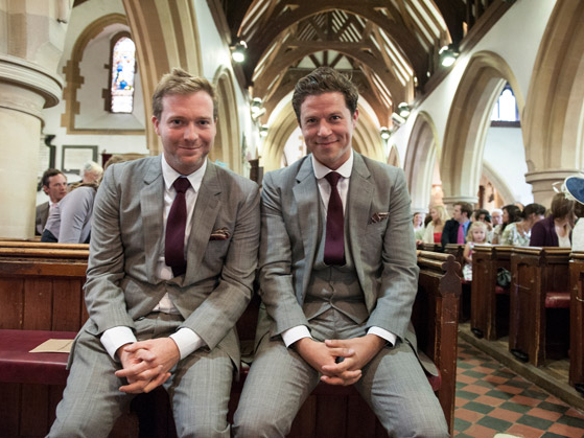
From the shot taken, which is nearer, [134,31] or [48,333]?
[48,333]

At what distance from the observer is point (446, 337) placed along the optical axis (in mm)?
1628

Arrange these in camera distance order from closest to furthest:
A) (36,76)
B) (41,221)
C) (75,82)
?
(36,76), (41,221), (75,82)

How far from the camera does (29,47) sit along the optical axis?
2597 mm

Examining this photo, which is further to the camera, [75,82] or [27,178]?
[75,82]

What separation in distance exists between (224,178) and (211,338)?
0.61m

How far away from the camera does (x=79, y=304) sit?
6.52 ft

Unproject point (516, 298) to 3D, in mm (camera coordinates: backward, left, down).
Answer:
(-3431, -1780, 629)

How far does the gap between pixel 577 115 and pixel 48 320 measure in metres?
6.39

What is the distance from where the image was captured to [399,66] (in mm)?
13183

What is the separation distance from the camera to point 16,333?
1.86 metres

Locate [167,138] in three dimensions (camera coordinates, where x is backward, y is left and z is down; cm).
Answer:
(-156, 45, -29)

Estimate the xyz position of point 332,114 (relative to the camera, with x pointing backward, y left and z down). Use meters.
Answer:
(-1.63, -0.15, -0.39)

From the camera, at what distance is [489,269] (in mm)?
3888

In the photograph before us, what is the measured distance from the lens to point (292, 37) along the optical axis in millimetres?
14047

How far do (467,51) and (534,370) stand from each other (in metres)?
6.97

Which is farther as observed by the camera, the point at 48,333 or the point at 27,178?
the point at 27,178

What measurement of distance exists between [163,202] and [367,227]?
781mm

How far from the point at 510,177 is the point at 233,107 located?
1014 cm

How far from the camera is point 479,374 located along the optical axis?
10.3 ft

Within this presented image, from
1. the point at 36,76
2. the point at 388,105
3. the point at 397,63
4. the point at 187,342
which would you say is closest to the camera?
the point at 187,342

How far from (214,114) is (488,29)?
730 centimetres

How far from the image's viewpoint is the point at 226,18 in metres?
8.66
